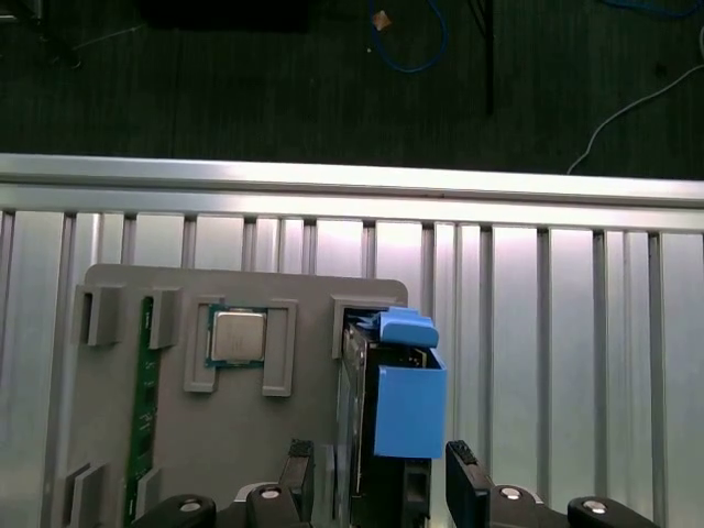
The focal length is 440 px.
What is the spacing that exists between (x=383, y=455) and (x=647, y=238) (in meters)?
0.271

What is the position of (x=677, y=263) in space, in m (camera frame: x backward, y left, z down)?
(-0.297, -0.224, -0.004)

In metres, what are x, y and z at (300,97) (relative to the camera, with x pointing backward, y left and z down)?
(-1.126, 0.133, -0.446)

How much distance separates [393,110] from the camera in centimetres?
113.3

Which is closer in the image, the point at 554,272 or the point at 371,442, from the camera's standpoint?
the point at 371,442

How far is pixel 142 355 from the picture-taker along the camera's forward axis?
9.72 inches

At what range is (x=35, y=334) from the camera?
0.899 feet

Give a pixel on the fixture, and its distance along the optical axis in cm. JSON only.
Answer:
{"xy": [298, 297], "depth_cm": 27.5}

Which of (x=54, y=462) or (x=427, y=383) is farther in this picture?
(x=54, y=462)

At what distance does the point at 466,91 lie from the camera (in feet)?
3.766

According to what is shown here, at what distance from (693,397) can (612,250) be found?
11.2 centimetres

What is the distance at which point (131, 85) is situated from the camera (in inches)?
43.82

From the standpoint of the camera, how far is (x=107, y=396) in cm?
26.5

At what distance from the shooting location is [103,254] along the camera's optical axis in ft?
0.916

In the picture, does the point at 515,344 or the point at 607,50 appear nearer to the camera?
the point at 515,344

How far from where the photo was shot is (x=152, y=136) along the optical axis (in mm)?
1105

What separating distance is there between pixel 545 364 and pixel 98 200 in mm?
315

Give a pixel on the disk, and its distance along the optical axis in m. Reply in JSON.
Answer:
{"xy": [400, 407], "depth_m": 0.126}

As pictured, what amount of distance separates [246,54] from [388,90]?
383 millimetres

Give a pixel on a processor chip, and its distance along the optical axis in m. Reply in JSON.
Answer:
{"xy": [235, 336], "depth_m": 0.263}

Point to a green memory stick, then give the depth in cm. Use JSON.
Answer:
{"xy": [144, 407], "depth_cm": 25.2}
